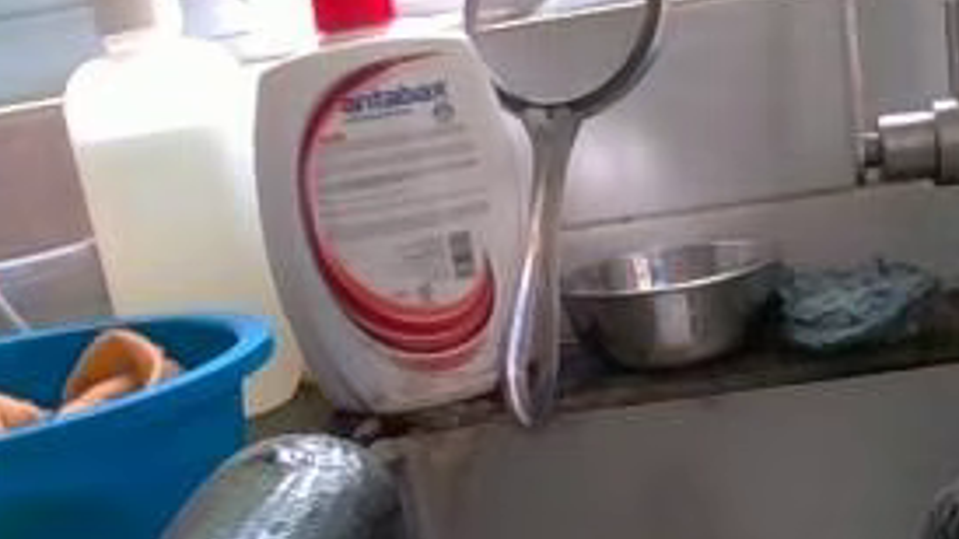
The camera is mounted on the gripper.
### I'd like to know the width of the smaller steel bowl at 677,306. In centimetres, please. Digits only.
7.3

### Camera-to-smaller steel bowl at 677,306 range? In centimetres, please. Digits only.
49.6

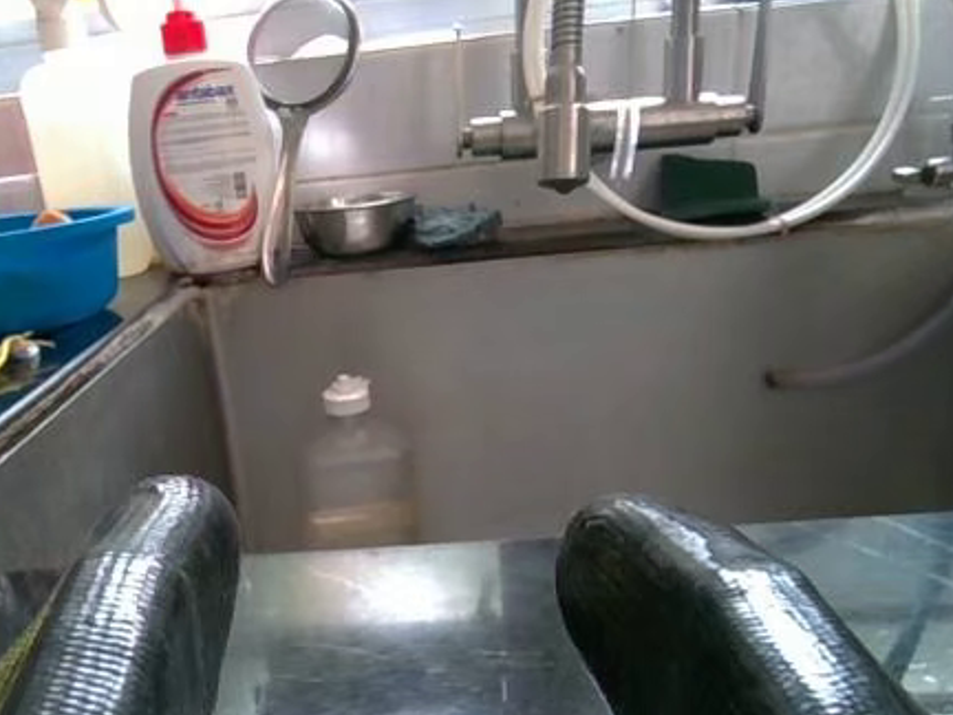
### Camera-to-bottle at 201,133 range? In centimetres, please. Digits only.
56.1

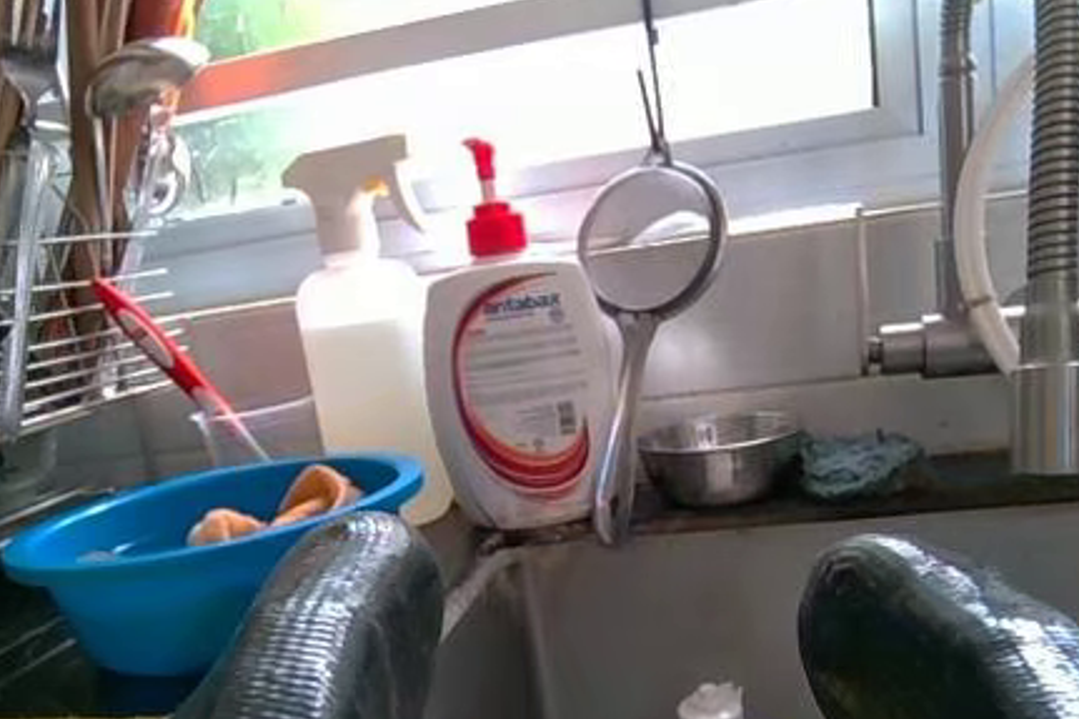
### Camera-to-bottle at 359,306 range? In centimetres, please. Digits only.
51.4

